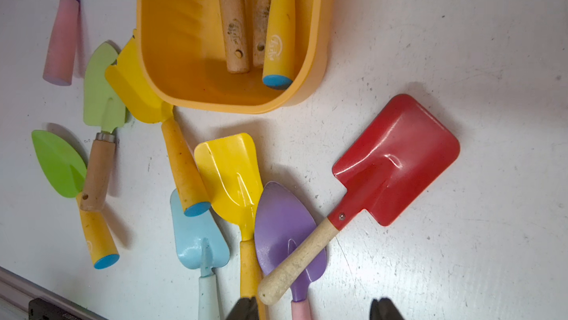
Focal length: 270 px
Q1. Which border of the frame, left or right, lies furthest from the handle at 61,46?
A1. Right

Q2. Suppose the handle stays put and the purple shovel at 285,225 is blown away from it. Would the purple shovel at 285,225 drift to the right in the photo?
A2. Yes

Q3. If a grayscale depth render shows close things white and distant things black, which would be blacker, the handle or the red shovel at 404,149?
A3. The handle

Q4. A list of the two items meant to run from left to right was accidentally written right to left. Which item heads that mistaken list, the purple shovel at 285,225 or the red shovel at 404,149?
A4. The red shovel

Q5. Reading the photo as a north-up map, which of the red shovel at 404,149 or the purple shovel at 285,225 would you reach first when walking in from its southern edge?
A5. The purple shovel

